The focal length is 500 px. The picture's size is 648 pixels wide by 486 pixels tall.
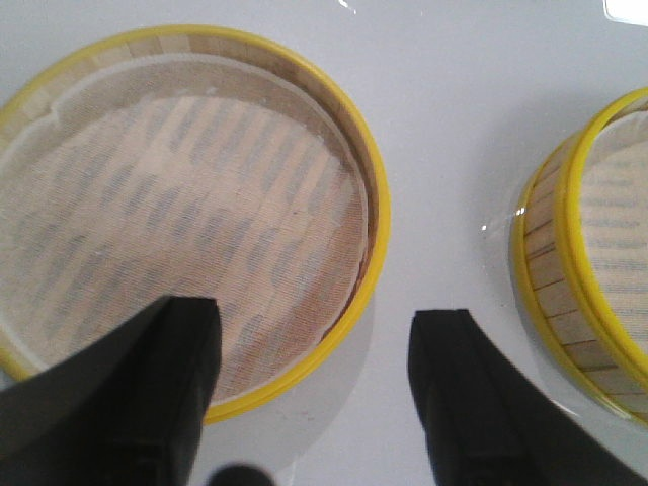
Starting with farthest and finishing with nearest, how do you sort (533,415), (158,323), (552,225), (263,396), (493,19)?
(493,19)
(552,225)
(263,396)
(158,323)
(533,415)

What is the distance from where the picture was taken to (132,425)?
7.7 cm

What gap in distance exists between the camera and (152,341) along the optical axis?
95 millimetres

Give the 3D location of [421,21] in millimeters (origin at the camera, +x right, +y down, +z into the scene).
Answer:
(76, -157, 394)

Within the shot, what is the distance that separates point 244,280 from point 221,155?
0.088 m

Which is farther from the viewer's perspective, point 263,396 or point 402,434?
point 402,434

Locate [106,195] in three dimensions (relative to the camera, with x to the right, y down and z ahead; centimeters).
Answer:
(-13.8, -1.6, 31.6)

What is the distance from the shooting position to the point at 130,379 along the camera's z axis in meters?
0.084

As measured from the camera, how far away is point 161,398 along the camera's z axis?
3.24 inches

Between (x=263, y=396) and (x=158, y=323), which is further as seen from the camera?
(x=263, y=396)

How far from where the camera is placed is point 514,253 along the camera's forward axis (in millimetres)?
327

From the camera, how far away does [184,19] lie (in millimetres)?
375

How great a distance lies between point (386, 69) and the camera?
37.6cm

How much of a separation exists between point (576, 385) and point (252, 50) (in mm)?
287

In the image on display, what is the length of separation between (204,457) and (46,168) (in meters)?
0.200

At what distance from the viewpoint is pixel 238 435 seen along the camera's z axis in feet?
0.925

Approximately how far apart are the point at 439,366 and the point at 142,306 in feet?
0.783

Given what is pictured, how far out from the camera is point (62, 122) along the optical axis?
30.4cm

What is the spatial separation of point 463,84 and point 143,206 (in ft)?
0.810

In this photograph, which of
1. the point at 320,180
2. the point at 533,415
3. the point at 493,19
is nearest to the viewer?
the point at 533,415

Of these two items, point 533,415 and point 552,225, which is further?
point 552,225

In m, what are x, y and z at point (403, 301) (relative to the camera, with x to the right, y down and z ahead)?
(0.050, 0.051, 0.317)

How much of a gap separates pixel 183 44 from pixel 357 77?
0.129 m
